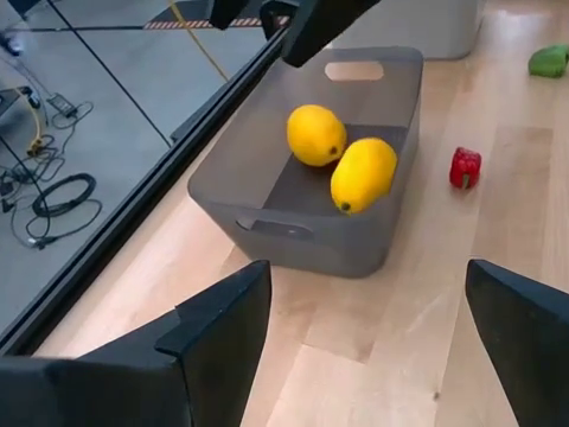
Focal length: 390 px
<question>If the picture were gradually cropped from its left side, which of the yellow lemon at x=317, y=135 or the red pepper at x=467, y=159 would survive longer? Return JSON.</question>
<answer>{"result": "the red pepper"}</answer>
<question>Someone named the side of the red pepper at x=467, y=159 that the yellow lemon is on and got it wrong. Which side did they name, left or right? Return JSON.</question>
<answer>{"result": "right"}</answer>
